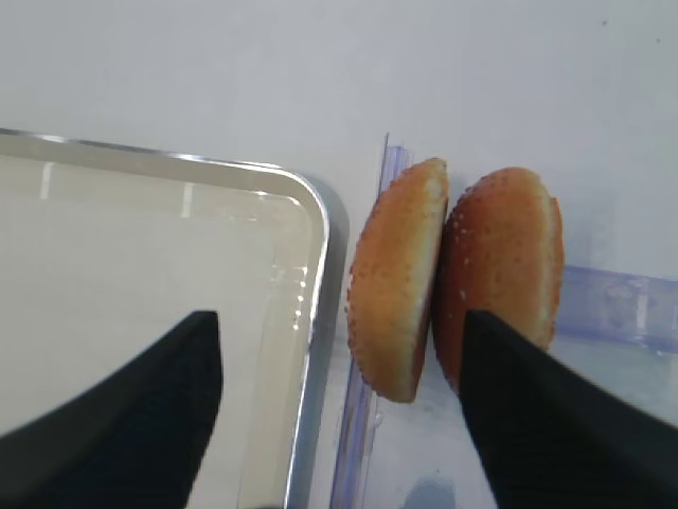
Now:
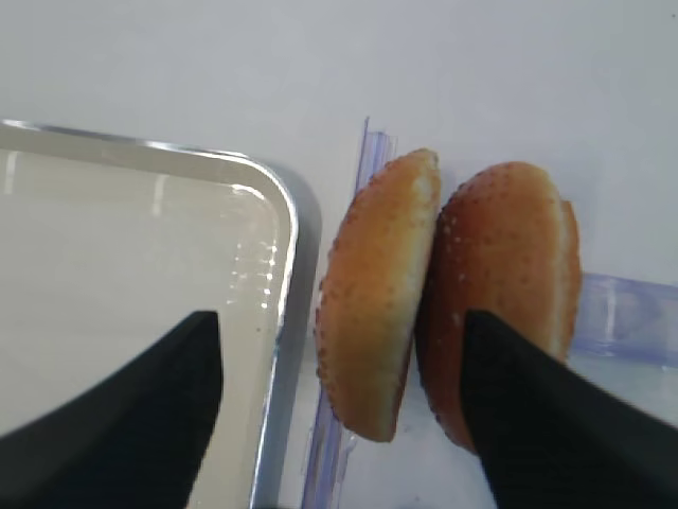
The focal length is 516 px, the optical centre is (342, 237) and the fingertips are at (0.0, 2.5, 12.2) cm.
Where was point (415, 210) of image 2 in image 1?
[427, 205]
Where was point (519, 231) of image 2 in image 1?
[513, 222]
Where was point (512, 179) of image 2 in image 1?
[508, 181]
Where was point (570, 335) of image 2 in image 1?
[556, 304]
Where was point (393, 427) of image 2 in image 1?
[414, 389]
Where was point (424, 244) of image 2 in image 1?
[435, 231]
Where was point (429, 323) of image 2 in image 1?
[441, 301]
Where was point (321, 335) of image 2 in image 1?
[352, 308]
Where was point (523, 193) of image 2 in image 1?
[517, 191]
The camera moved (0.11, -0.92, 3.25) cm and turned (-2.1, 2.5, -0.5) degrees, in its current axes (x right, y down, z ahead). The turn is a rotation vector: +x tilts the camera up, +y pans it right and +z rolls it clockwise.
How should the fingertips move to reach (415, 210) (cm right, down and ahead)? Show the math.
Match in image 1: (427, 205)
Lens distortion: small
Without the rotation = (427, 205) rotated by (2.1, -2.5, 0.5) degrees = (405, 187)
Parallax in y = 187 − 210 = -23 px
Pixels from centre = 187 − 237 = -50 px
Depth = (focal length × move down − pixels from centre × move ahead) / parallax = (516 × (-0.92) − (-50) × 3.25) / (-23) = (-474.72 − (-162.5)) / (-23) = -312.22 / (-23) = 13.6 cm
Right of the camera = (x − centre x) × depth / focal length = (415 − 342) × 13.6 / 516 = 1.9 cm
Down from the camera = (y − centre y) × depth / focal length = (210 − 237) × 13.6 / 516 = -0.7 cm
Offset = (right, down, depth) − fingertips = (1.9, -0.7, 13.6) − (0.0, 2.5, 12.2) = (1.9, -3.2, 1.4) cm
Would closing now pinch that exact spot? no
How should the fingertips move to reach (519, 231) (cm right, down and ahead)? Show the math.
Match in image 1: (513, 222)
Lens distortion: small
Without the rotation = (513, 222) rotated by (2.1, -2.5, 0.5) degrees = (489, 205)
Parallax in x = 489 − 519 = -30 px
Pixels from centre = 489 − 342 = 147 px
Depth = (focal length × move right − pixels from centre × move ahead) / parallax = (516 × 0.11 − 147 × 3.25) / (-30) = (56.76 − 477.75) / (-30) = -420.99 / (-30) = 14.0 cm
Right of the camera = (x − centre x) × depth / focal length = (519 − 342) × 14.0 / 516 = 4.8 cm
Down from the camera = (y − centre y) × depth / focal length = (231 − 237) × 14.0 / 516 = -0.2 cm
Offset = (right, down, depth) − fingertips = (4.8, -0.2, 14.0) − (0.0, 2.5, 12.2) = (4.8, -2.7, 1.8) cm
Would closing now pinch that exact spot? no
